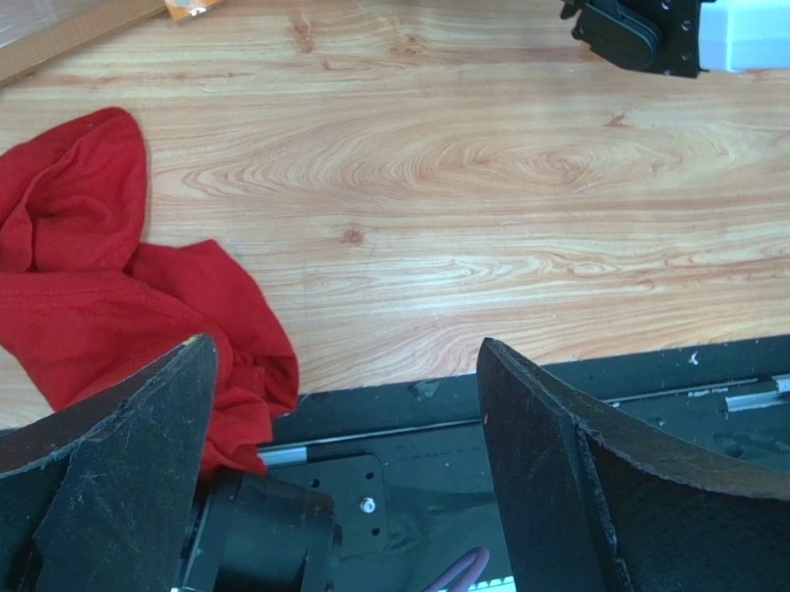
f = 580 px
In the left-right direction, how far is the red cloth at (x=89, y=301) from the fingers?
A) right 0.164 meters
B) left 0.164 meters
B
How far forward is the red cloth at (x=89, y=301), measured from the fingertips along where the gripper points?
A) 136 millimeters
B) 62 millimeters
A
